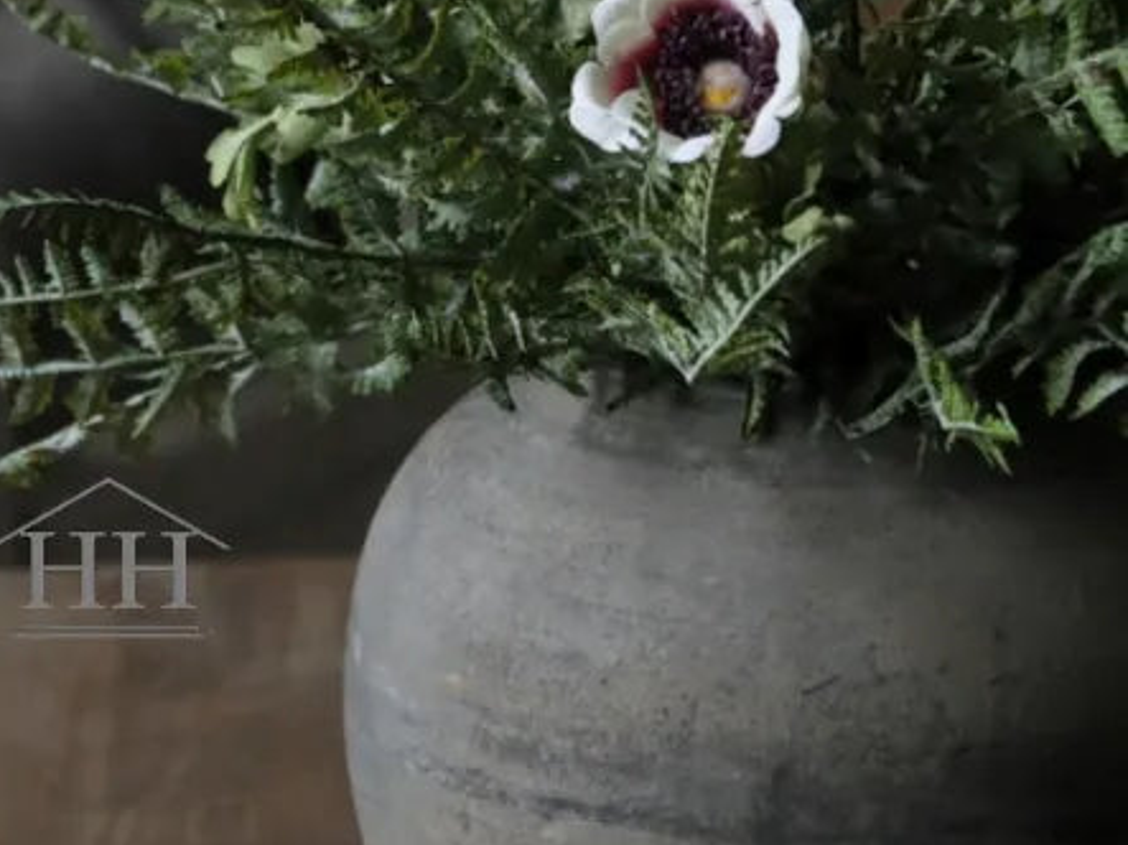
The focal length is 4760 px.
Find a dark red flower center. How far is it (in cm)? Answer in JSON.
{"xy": [704, 67], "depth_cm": 142.4}
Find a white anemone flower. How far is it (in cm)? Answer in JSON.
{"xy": [693, 57], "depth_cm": 142.1}
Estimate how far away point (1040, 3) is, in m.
1.46
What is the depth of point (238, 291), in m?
1.48
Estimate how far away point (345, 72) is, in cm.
144.1
